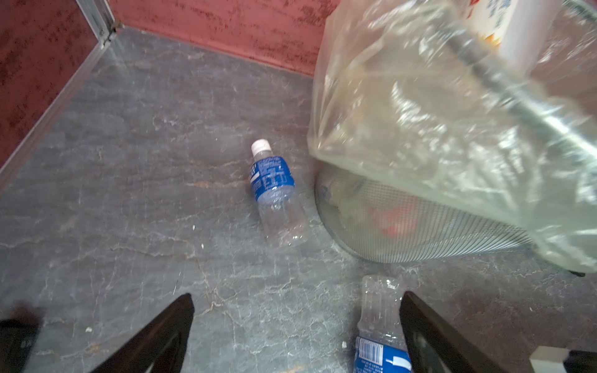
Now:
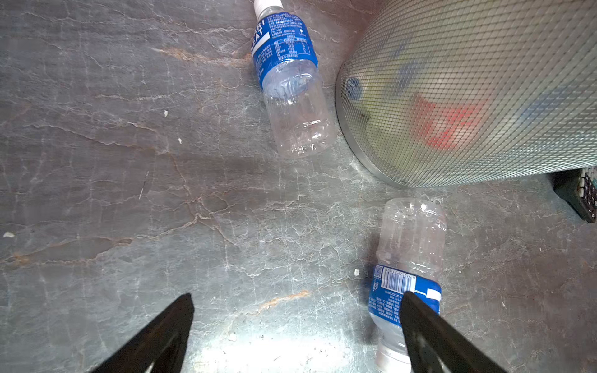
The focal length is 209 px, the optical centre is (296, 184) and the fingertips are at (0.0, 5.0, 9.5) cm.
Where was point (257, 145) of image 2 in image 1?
[257, 242]
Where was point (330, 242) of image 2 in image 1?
[319, 318]
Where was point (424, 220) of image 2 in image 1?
[387, 294]
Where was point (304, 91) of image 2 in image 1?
[285, 204]
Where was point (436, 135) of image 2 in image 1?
[384, 227]
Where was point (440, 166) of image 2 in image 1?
[393, 249]
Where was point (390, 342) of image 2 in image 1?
out of view
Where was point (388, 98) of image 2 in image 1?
[348, 199]
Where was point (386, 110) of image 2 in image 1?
[349, 207]
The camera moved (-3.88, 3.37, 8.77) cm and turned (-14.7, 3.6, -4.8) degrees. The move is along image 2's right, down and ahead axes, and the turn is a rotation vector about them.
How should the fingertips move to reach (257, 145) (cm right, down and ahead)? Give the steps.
Same point in image 1: (257, 242)
Lens distortion: small, but non-square pixels can throw off triangulation
Estimated depth ≈ 23.1 cm
Right of the camera ≈ -4.2 cm
Down from the camera ≈ -4.0 cm
Offset = (right, down, depth) − fingertips = (-4.2, -4.0, 23.1) − (0.0, 5.0, 9.5) = (-4.2, -9.0, 13.6) cm
Between the fingers? no
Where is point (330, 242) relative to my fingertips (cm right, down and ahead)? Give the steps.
Same point in image 1: (319, 318)
Lens distortion: small
With the camera's turn undone = (319, 318) rotated by (14.7, -3.6, 4.8) degrees = (296, 252)
Disparity in x = 296 − 330 = -34 px
Pixels from centre = 296 − 296 = 0 px
Depth = (focal length × move right − pixels from centre × move ahead) / disparity = (209 × (-3.88) − 0 × 8.77) / (-34) = (-810.92 − 0) / (-34) = -810.92 / (-34) = 23.9 cm
Right of the camera ≈ 4.0 cm
Down from the camera ≈ 6.2 cm
Offset = (right, down, depth) − fingertips = (4.0, 6.2, 23.9) − (0.0, 5.0, 9.5) = (4.0, 1.2, 14.4) cm
Between the fingers? no
